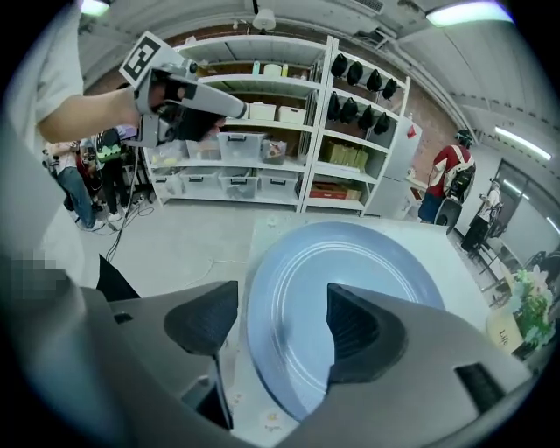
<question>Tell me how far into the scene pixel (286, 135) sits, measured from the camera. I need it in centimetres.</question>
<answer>167.7 cm</answer>
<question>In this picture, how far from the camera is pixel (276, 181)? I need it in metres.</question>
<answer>1.436 m</answer>
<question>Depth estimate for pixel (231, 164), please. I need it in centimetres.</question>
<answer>130.8 cm</answer>
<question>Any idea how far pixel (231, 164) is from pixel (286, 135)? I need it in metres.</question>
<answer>0.926 m</answer>
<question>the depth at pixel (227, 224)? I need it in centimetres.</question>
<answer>143.8 cm</answer>
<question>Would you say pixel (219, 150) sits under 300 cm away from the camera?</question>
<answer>Yep</answer>
